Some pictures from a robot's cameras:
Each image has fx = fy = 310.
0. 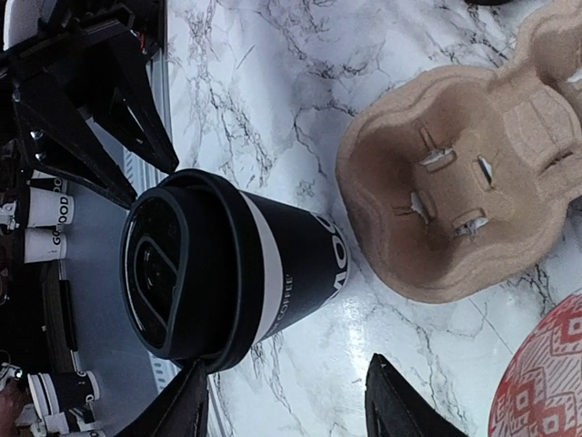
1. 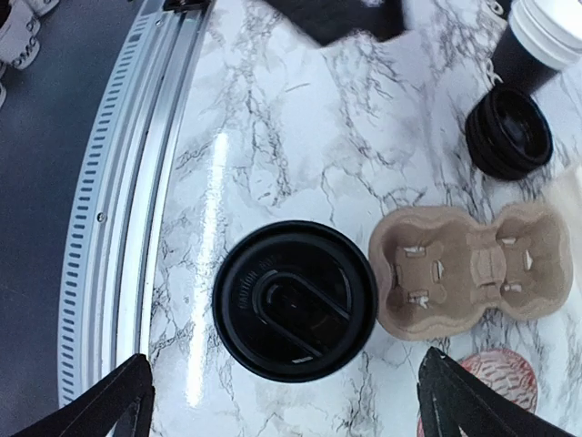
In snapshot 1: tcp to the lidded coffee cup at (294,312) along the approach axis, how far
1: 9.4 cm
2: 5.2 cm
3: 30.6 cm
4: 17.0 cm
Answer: 2
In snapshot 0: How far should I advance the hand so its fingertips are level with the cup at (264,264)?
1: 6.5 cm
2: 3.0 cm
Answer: 2
